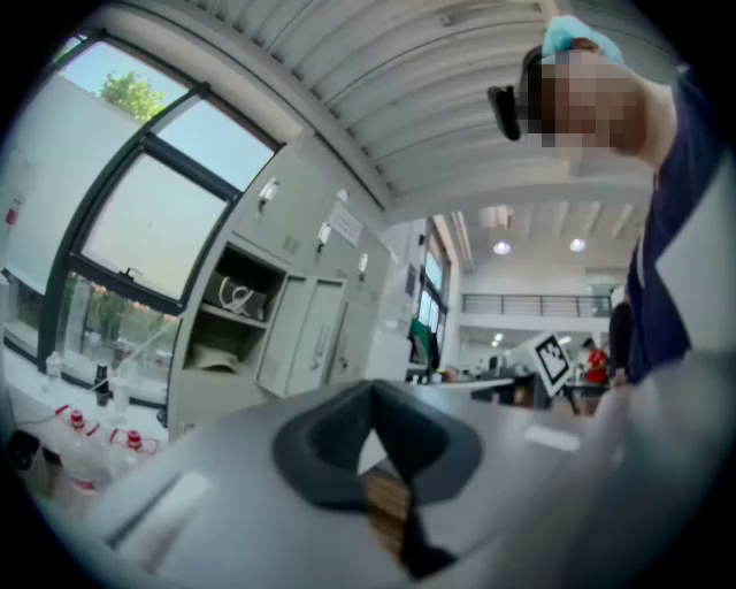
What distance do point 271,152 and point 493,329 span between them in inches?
269.41

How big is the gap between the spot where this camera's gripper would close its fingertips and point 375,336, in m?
0.96

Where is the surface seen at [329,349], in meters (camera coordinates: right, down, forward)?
(-0.116, 0.159, 0.488)

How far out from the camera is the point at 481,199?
4.339 feet

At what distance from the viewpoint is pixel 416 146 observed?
1275 millimetres

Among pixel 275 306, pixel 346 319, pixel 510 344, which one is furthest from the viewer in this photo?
pixel 510 344

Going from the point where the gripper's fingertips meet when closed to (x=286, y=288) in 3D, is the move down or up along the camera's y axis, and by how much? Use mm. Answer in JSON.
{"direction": "up", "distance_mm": 79}

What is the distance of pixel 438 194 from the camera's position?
153.7cm

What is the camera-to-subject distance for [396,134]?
120.4 cm

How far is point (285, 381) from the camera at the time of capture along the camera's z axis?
47.6cm

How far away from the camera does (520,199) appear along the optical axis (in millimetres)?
1123

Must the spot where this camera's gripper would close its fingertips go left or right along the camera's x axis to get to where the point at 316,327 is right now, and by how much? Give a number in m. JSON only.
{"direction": "left", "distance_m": 0.173}

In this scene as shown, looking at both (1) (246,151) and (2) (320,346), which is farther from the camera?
(1) (246,151)

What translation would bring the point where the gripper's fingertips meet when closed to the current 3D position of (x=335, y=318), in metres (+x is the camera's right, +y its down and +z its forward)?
(-0.110, 0.016, 0.401)

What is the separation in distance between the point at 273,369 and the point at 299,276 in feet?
1.10

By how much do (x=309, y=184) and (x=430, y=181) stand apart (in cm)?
148.8

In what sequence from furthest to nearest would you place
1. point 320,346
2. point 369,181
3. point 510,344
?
point 510,344
point 369,181
point 320,346

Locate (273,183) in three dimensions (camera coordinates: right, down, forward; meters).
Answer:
(-0.361, -0.420, 0.538)

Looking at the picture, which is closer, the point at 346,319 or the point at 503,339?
the point at 346,319

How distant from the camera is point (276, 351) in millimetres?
534

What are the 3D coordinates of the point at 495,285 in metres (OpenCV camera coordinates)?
(4.350, -0.315, 5.239)

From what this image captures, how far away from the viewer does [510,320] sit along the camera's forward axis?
4.80 metres

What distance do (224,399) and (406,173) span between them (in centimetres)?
218.2

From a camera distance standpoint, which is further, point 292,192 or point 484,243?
point 484,243

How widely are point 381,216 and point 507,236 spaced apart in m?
4.90

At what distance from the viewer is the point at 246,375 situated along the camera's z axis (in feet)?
1.75

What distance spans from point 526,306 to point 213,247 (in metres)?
7.02
